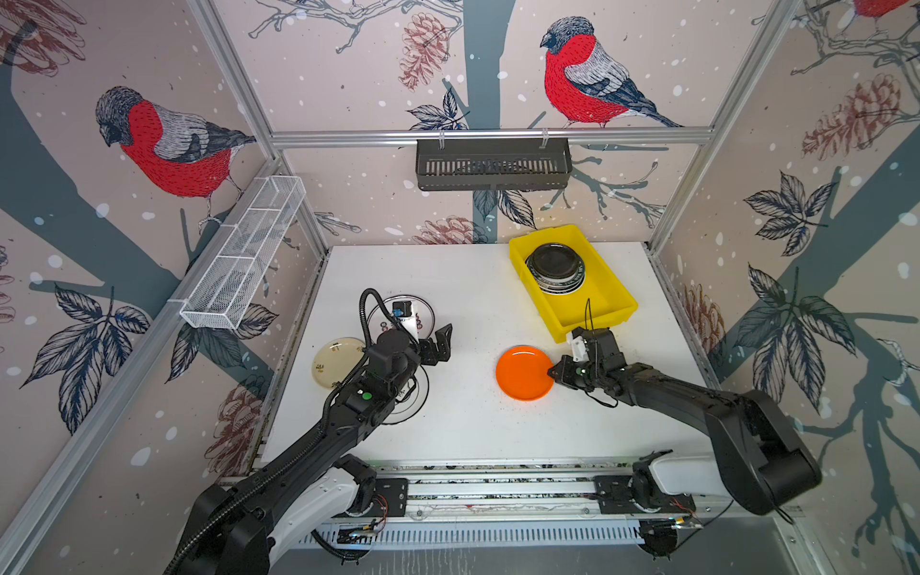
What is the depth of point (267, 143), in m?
0.953
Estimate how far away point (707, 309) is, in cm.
100.7
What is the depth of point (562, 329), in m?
0.914
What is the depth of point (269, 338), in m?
0.969
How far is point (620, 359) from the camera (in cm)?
72.6
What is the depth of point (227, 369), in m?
0.805
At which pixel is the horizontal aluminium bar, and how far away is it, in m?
(707, 137), 0.961 m
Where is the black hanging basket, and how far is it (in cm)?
(444, 164), 97.2 cm
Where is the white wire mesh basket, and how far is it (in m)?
(228, 281), 0.743 m
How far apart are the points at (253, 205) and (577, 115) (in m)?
0.873
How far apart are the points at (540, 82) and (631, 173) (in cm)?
41.2
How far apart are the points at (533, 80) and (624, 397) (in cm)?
78.1
